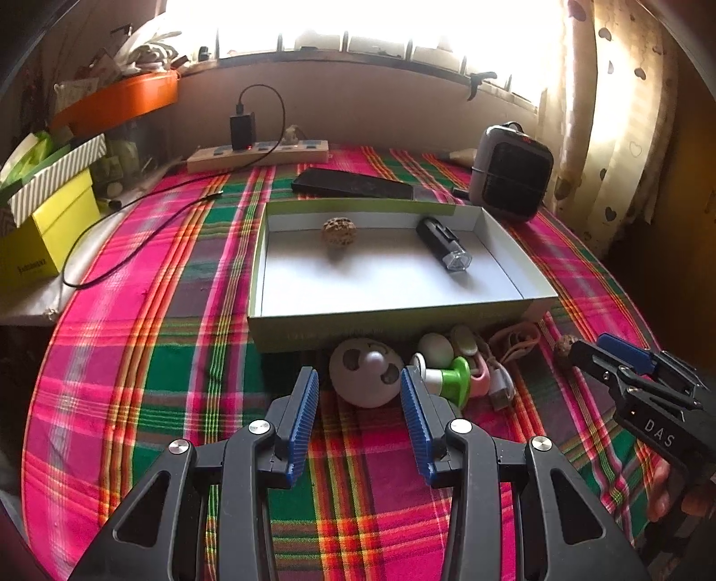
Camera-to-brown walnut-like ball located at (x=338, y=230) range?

Roughly 23 centimetres

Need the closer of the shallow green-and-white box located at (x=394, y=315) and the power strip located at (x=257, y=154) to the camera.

The shallow green-and-white box

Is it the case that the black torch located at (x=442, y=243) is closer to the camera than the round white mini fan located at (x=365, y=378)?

No

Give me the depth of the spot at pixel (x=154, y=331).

Roughly 17 centimetres

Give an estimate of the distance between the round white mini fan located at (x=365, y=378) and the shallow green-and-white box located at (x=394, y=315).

Roughly 4 centimetres

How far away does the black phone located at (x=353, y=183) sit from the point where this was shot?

Roughly 34 centimetres

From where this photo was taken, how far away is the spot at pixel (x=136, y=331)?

Roughly 17 centimetres

